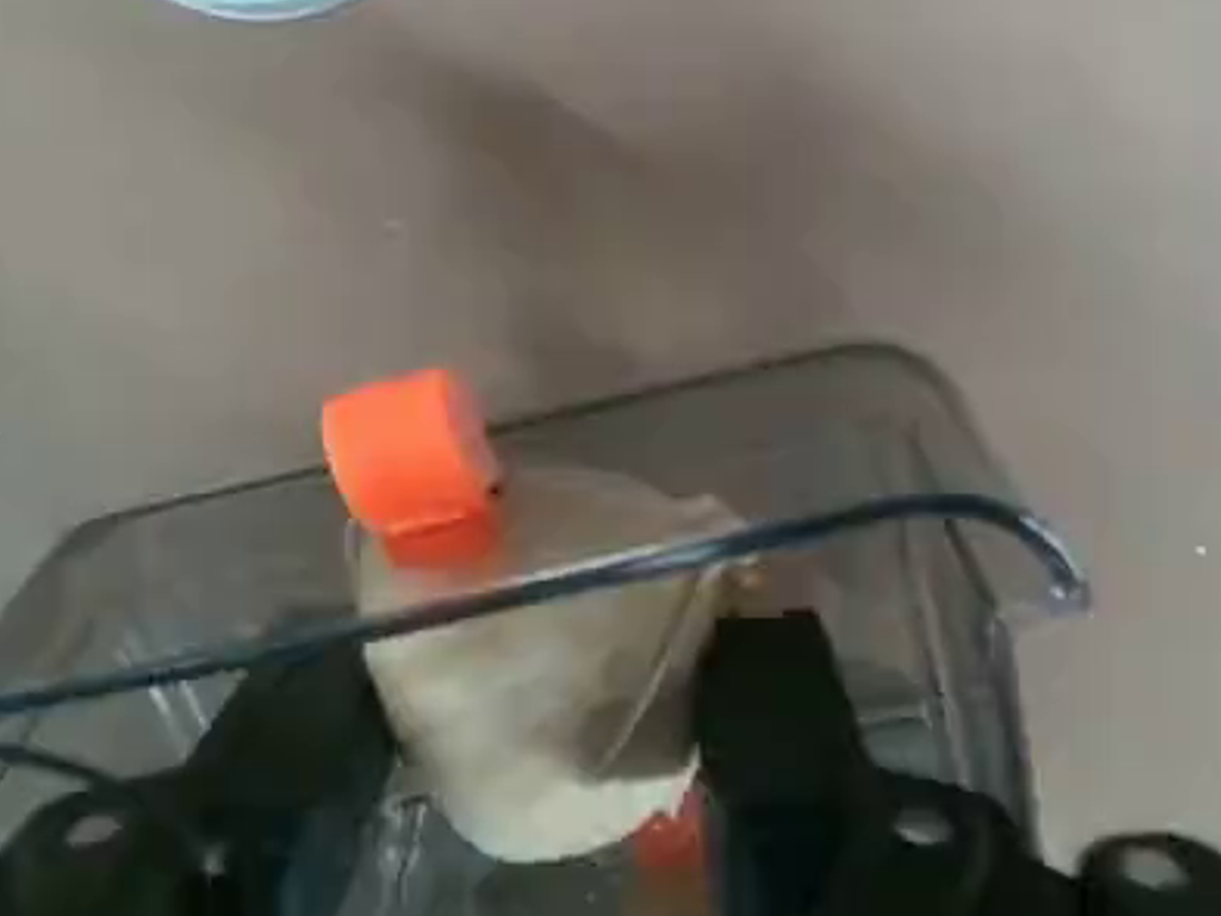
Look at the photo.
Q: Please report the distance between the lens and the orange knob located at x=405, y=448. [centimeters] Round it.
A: 13 cm
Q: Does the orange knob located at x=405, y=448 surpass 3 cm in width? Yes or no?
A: no
